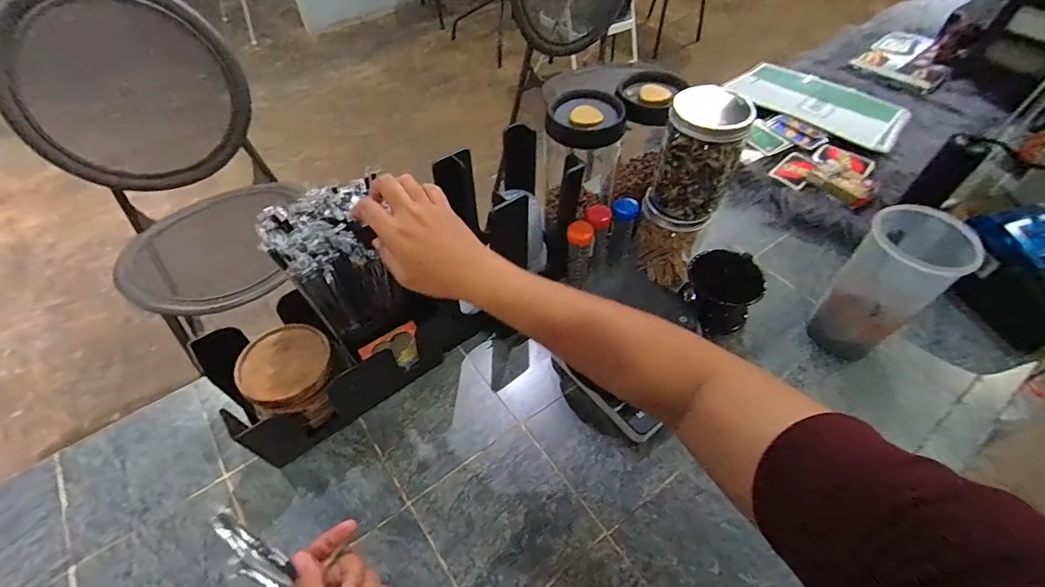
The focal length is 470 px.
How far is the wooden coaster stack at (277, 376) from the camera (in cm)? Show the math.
Edge pixels: (309, 325), (310, 427)
Real size ≈ 11.9 cm
Apparent size = sqrt((310 - 309)^2 + (427 - 325)^2) = 102 px
Depth = focal length * real size / apparent size = 470 * 11.9 / 102 = 54.8 cm
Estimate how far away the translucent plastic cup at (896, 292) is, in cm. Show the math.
Edge pixels: (810, 337), (961, 221)
Real size ≈ 22.7 cm
Apparent size = sqrt((961 - 810)^2 + (337 - 221)^2) = 190 px
Depth = focal length * real size / apparent size = 470 * 22.7 / 190 = 56.2 cm
